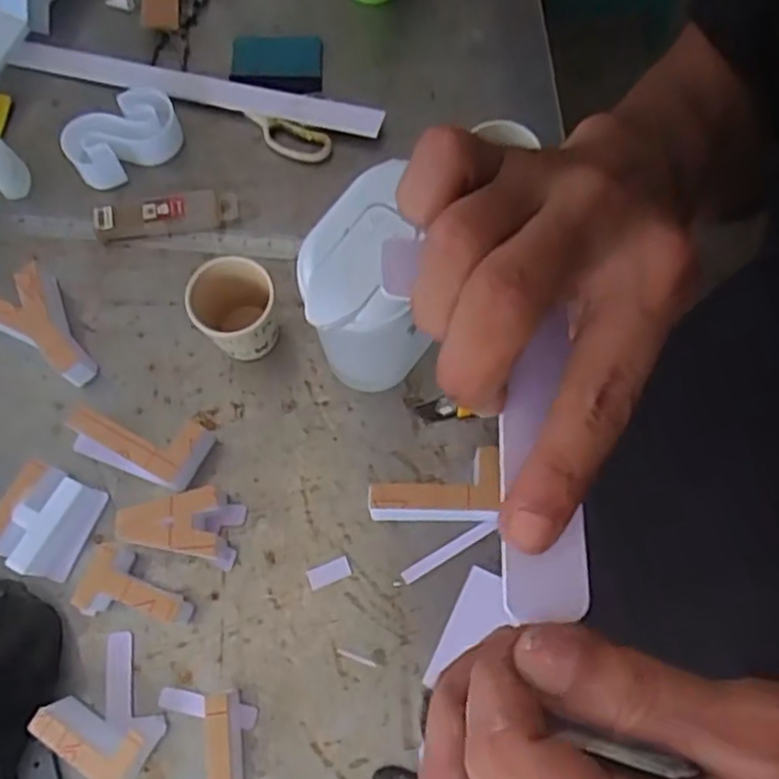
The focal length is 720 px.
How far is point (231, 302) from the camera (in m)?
0.61
